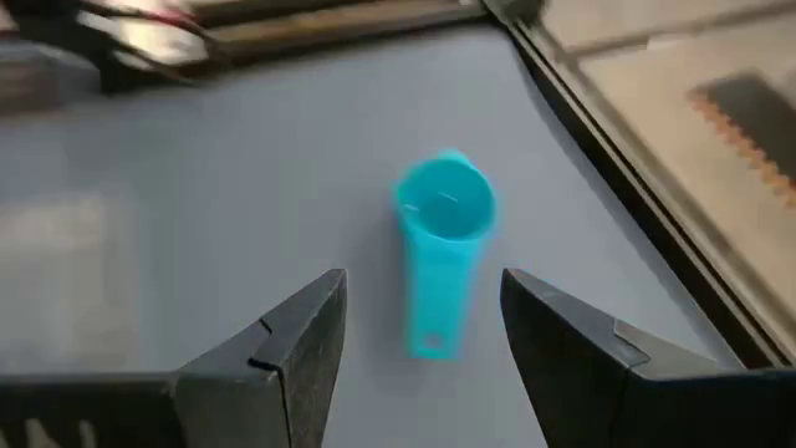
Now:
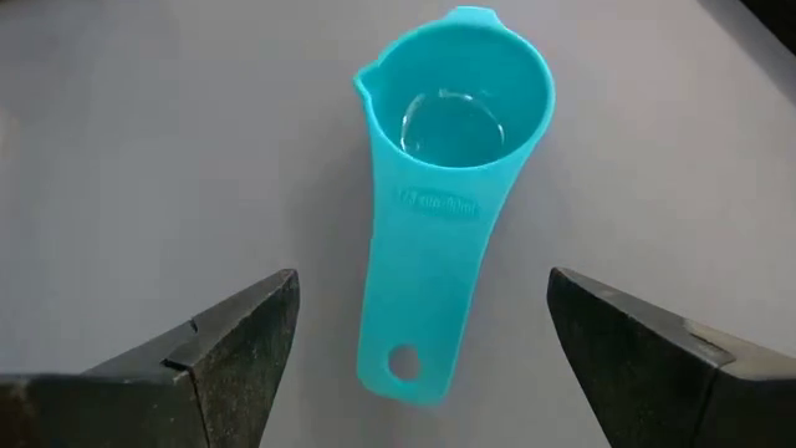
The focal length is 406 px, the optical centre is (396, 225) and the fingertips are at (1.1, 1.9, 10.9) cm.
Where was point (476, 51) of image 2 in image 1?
[457, 175]
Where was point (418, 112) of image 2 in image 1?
[425, 207]
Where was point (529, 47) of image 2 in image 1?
[482, 175]
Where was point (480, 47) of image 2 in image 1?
[459, 173]
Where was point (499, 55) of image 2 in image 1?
[468, 177]
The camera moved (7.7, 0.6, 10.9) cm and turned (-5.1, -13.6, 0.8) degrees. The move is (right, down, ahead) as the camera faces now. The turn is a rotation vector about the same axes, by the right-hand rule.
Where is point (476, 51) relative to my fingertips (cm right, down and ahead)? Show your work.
Match in image 1: (457, 175)
Lens distortion: small
Corrected for the turn = (457, 175) rotated by (5.1, 13.6, -0.8) degrees = (562, 131)
Disparity in x = 562 - 476 = 86 px
Pixels from centre = 562 - 396 = 166 px
Depth = (focal length × move right - pixels from centre × move ahead) / disparity = (406 × 7.7 - 166 × 10.9) / 86 = (3126.2 - 1809.4) / 86 = 1316.8 / 86 = 15.3 cm
Right of the camera = (x - centre x) × depth / focal length = (476 - 396) × 15.3 / 406 = 3.0 cm
Down from the camera = (y - centre y) × depth / focal length = (51 - 225) × 15.3 / 406 = -6.6 cm
From the fingertips = (right, down, depth) - fingertips = (3.0, -6.6, 15.3) - (1.1, 1.9, 10.9) = (1.9, -8.5, 4.4) cm
If I closed now, would that point be between the fingertips? no
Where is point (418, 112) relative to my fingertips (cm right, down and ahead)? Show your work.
Match in image 1: (425, 207)
Lens distortion: small
Corrected for the turn = (425, 207) rotated by (5.1, 13.6, -0.8) degrees = (526, 168)
Disparity in x = 526 - 418 = 108 px
Pixels from centre = 526 - 396 = 130 px
Depth = (focal length × move right - pixels from centre × move ahead) / disparity = (406 × 7.7 - 130 × 10.9) / 108 = (3126.2 - 1417) / 108 = 1709.2 / 108 = 15.8 cm
Right of the camera = (x - centre x) × depth / focal length = (418 - 396) × 15.8 / 406 = 0.9 cm
Down from the camera = (y - centre y) × depth / focal length = (112 - 225) × 15.8 / 406 = -4.4 cm
From the fingertips = (right, down, depth) - fingertips = (0.9, -4.4, 15.8) - (1.1, 1.9, 10.9) = (-0.2, -6.3, 4.9) cm
If I closed now, would that point be between the fingertips? no
